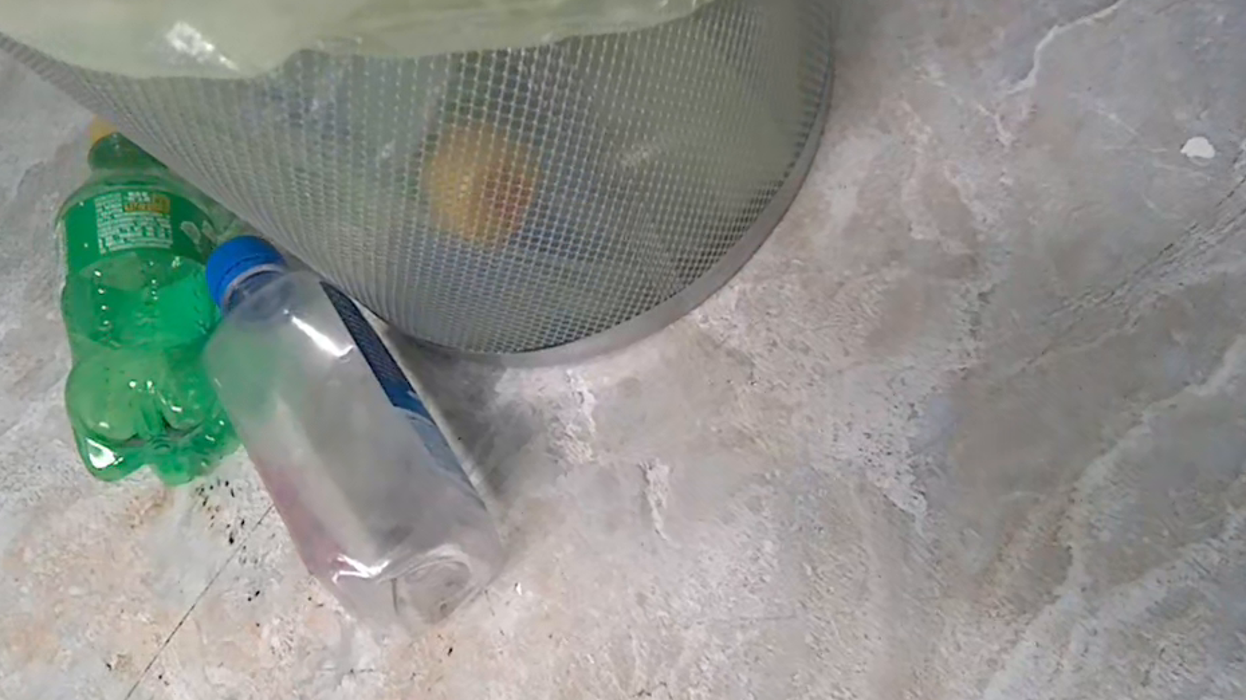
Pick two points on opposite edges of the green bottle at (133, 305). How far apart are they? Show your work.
Actual span ≈ 5.5 cm
Opposite edges: (62, 305), (213, 305)
Apparent span = 213 − 62 = 151 px
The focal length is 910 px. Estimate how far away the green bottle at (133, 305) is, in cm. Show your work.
Depth = focal length × actual span / apparent span = 910 × 5.5 / 151 = 33.1 cm
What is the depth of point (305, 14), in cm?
12.4
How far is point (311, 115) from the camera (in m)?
0.19
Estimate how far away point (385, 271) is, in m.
0.27
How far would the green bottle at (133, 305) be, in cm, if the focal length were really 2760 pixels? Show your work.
Depth = focal length × actual span / apparent span = 2760 × 5.5 / 151 = 100.5 cm
